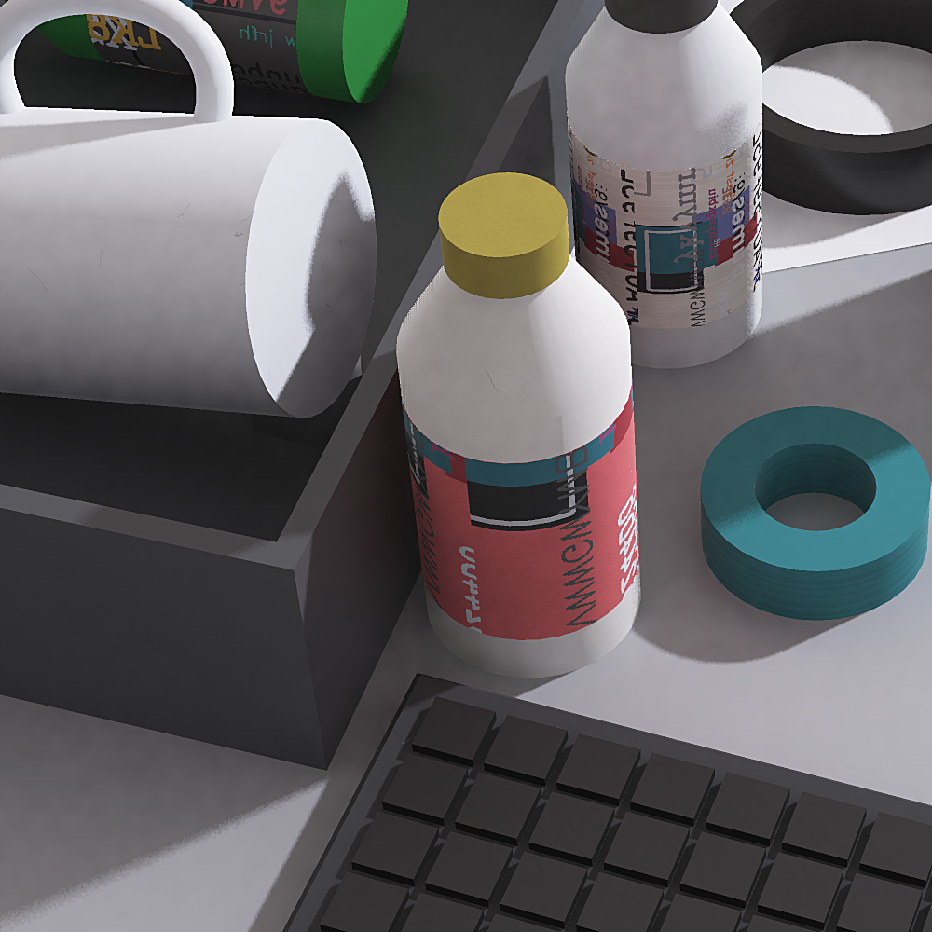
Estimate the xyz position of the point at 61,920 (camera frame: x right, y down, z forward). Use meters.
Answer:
(-0.099, 0.111, 0.726)

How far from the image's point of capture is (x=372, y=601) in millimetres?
761

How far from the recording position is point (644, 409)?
0.835 metres

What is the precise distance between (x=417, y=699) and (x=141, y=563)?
81 mm

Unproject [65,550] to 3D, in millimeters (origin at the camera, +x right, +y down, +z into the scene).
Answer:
(-97, 20, 723)

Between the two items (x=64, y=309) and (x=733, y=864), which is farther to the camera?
(x=64, y=309)

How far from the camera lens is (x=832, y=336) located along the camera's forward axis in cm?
85.0

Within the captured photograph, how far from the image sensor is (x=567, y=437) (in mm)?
710

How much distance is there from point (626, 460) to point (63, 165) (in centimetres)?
17.0

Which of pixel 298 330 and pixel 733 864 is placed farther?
pixel 298 330

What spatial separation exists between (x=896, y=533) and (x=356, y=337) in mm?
158

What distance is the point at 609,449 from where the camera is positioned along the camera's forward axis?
72.4 centimetres

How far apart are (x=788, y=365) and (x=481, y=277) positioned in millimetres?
178

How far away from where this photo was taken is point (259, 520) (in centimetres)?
81.0

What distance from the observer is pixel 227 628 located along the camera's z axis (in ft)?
2.373

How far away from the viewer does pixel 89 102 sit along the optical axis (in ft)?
3.097

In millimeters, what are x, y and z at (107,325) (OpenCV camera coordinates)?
(-93, -36, 775)

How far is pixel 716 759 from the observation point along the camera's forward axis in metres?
0.729

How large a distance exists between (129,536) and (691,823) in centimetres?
15.1

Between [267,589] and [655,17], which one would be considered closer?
[267,589]

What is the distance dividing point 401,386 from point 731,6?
28.6 cm
